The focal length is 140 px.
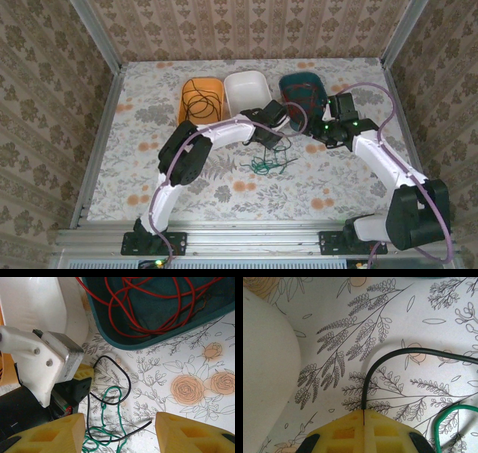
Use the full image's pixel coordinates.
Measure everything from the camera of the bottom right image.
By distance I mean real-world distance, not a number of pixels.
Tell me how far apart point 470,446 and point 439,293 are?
9.8cm

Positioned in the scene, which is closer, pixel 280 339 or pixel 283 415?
pixel 280 339

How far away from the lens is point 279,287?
100 mm

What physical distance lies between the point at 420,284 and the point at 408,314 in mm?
20

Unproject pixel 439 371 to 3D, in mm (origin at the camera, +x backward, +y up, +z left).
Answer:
(-90, -4, -50)

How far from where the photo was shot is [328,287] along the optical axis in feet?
0.317

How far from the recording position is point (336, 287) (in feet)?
0.315

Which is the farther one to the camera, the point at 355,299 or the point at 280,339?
the point at 355,299

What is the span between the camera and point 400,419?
0.308 ft

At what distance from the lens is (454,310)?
0.290 feet

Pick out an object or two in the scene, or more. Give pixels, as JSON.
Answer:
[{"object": "thin black cable", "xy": [397, 353]}]

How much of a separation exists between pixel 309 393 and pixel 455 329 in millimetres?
105

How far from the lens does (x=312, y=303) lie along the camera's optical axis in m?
0.098

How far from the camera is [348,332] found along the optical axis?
0.096 m

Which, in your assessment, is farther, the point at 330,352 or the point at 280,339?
the point at 330,352

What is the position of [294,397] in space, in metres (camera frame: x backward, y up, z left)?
(-0.101, -0.023, 0.048)

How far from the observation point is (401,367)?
9.3 cm
